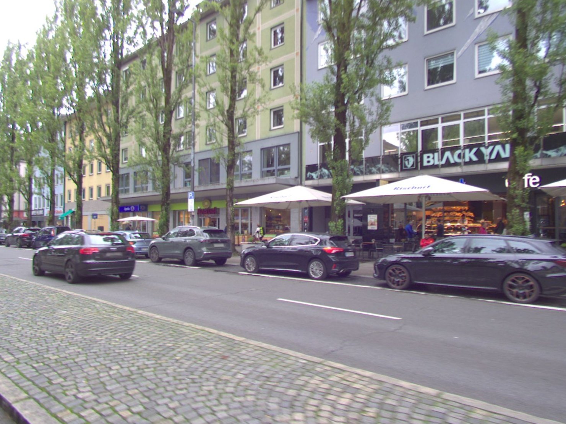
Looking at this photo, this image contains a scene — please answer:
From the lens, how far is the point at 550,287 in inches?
320

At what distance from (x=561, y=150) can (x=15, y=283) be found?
19.5m

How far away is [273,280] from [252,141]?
60.9 ft

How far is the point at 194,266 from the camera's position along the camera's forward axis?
15266 mm

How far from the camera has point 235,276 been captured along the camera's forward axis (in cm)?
1246

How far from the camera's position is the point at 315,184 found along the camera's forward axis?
2320 centimetres

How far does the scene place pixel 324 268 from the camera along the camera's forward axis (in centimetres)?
1137

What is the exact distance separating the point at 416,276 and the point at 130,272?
712 centimetres

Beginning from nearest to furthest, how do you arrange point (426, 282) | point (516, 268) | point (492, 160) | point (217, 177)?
point (516, 268) → point (426, 282) → point (492, 160) → point (217, 177)

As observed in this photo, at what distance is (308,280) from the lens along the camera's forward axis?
455 inches

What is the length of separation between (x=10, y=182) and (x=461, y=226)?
5239 centimetres

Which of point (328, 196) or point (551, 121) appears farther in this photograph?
point (328, 196)

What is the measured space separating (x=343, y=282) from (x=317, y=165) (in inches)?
572

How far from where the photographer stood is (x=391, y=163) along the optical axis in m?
20.3

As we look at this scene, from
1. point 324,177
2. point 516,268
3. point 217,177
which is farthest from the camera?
point 217,177

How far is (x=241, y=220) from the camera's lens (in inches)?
1150

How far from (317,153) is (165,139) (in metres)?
10.6

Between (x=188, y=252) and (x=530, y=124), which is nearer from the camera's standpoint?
(x=530, y=124)

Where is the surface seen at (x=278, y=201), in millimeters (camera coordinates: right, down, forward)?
(-234, -491, 18684)

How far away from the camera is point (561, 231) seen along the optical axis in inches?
677

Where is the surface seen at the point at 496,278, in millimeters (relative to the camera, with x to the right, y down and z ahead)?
(4673, 1421, 8604)

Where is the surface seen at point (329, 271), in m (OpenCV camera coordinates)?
(1.36, 1.73, 11.37)
